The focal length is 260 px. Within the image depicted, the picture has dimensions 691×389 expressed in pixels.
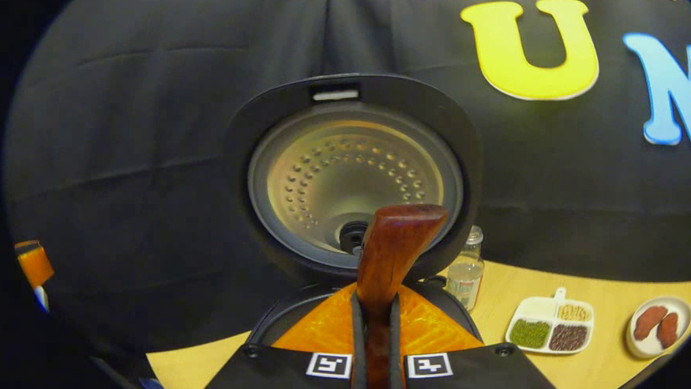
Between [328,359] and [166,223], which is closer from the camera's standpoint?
[328,359]

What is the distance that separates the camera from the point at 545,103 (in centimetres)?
40.0

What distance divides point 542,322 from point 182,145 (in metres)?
0.98

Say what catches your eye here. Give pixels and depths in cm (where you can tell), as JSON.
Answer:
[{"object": "spoon handle", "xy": [396, 244], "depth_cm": 9.6}, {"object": "white plate", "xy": [655, 327]}, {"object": "small clear bottle", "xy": [463, 273]}, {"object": "wooden table", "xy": [612, 371]}, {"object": "lid", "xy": [355, 173]}]

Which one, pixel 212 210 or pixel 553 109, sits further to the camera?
pixel 212 210

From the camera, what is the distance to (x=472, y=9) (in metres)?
0.43

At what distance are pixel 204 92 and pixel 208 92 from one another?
0.044 ft

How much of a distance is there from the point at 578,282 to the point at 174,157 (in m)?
1.11

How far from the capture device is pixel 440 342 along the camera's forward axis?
0.08 metres

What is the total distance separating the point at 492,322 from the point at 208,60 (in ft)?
3.38

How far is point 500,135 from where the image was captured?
0.51 metres

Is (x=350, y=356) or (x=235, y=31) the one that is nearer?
(x=350, y=356)

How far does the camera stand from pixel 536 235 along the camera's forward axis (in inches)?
19.20

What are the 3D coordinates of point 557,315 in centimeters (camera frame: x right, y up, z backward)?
(35.1, -25.1, -27.2)

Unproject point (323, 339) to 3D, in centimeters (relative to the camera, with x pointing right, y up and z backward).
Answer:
(-1.1, -6.4, -8.4)

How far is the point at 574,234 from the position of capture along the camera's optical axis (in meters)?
0.40

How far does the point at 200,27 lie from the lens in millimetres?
539

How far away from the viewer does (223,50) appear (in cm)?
61.7
